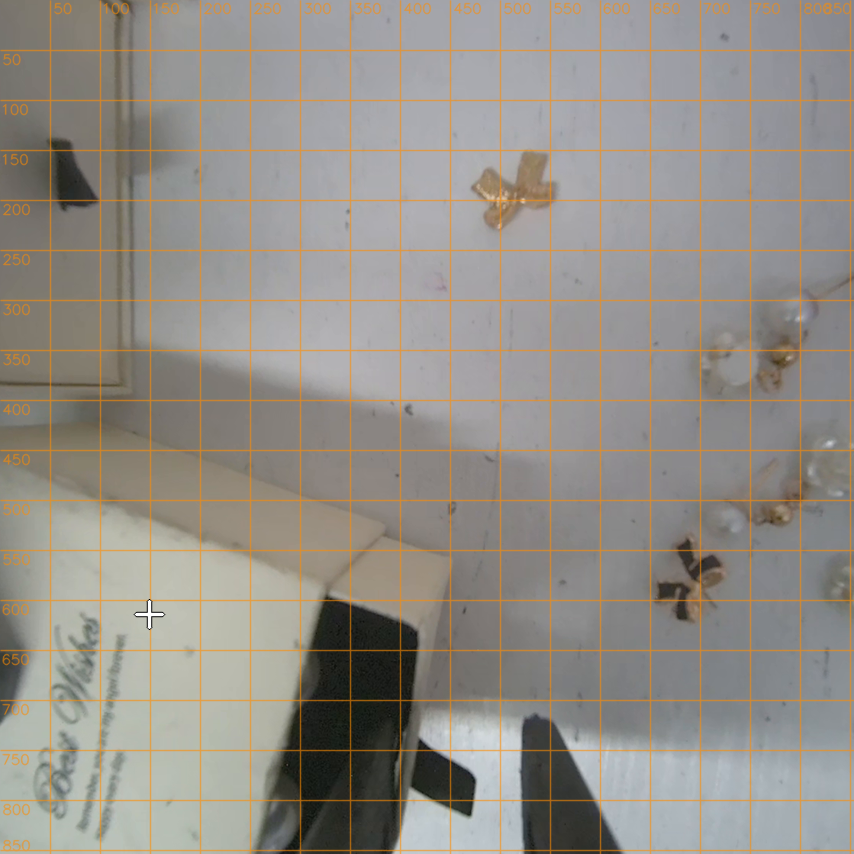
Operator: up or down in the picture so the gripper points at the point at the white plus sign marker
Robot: up
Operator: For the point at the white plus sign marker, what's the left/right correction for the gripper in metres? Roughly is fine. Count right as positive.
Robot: -0.05
